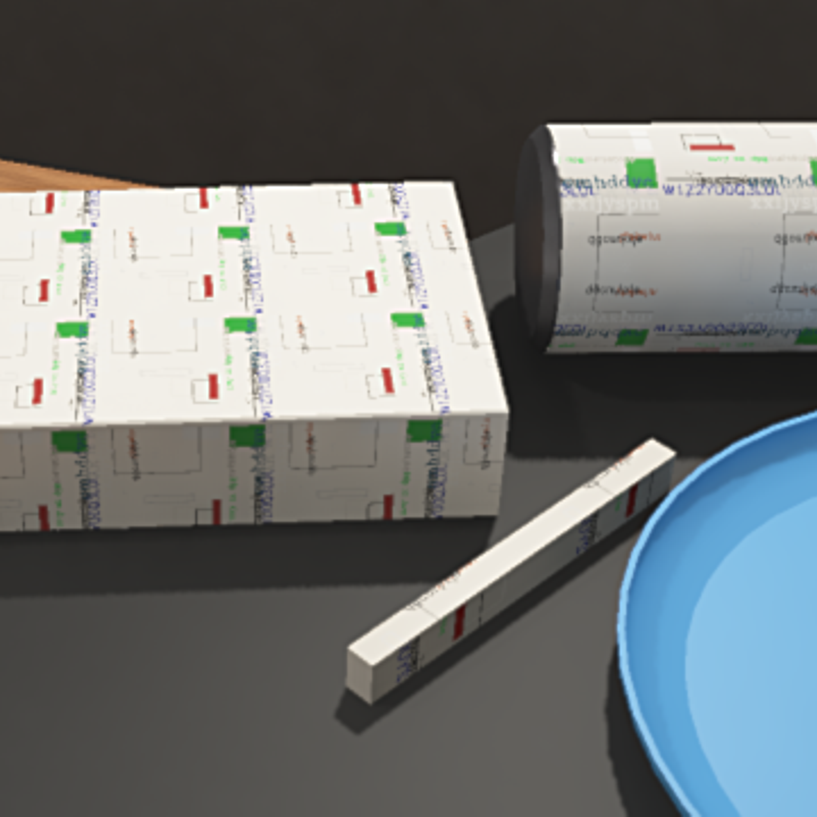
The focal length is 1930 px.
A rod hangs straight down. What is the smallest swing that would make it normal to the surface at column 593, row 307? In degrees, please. 87 deg
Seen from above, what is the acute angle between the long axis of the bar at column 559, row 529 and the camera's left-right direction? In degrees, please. 46 deg
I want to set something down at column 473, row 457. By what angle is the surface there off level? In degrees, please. 90 deg
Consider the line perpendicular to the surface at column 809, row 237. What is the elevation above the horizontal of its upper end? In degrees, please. 34 deg
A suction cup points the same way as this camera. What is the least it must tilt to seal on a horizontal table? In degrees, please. 52 deg
